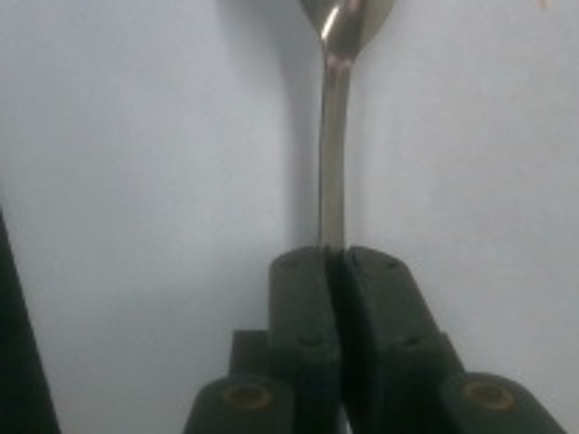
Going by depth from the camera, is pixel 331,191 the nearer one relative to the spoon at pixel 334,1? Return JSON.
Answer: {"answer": false}
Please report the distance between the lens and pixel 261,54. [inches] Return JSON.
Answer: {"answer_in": 4.5}
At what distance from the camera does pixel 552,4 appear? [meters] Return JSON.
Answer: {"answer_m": 0.120}
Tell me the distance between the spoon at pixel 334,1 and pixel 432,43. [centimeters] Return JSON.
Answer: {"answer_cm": 3.5}
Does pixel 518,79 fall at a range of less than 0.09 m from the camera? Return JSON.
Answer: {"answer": false}
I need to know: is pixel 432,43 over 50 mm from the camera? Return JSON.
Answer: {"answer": true}
